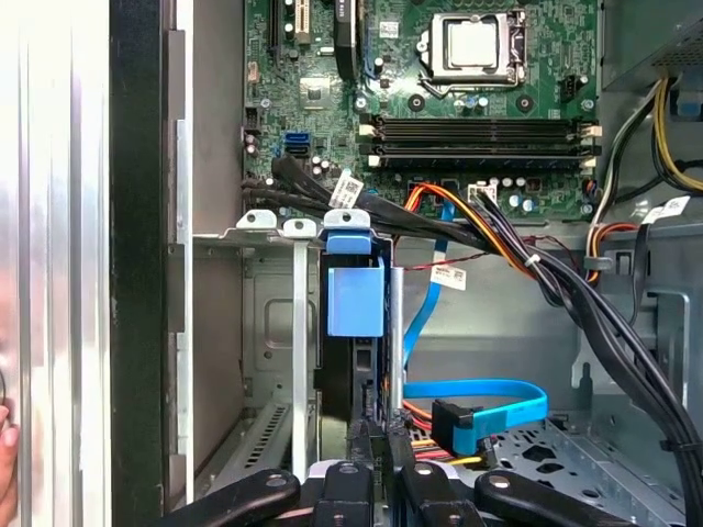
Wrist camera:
- camera range to the drive cage at (x=280, y=329): 32.0 cm
- range to the disk at (x=355, y=329): 16.5 cm
- viewer distance to the point at (x=584, y=92): 29.8 cm
